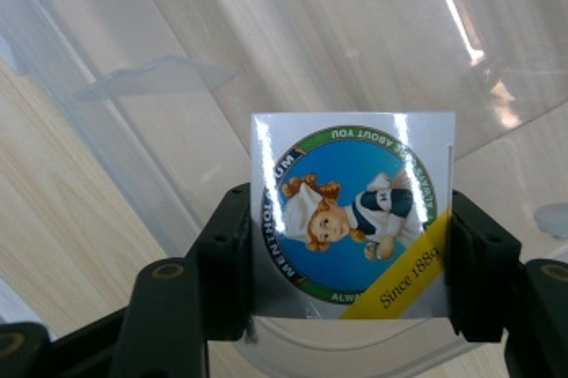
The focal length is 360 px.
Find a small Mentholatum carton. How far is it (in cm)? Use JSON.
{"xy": [351, 168], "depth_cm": 8.1}
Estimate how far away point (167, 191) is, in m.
0.185
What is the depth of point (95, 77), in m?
0.168
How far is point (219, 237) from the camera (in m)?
0.074
